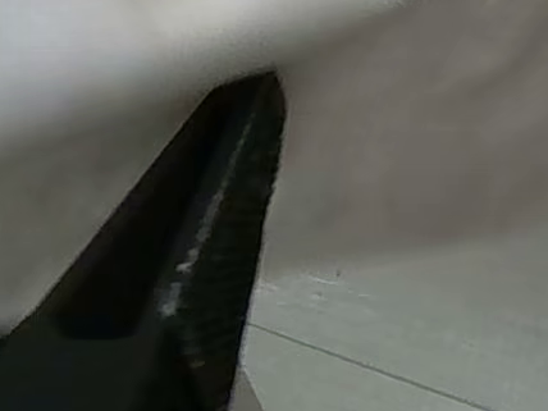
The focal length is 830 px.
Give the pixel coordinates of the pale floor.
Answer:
[496, 325]

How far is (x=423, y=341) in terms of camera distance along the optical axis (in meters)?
0.658

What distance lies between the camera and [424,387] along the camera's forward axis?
2.171 feet

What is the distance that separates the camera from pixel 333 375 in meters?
0.705

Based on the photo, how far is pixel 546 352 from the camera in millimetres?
609
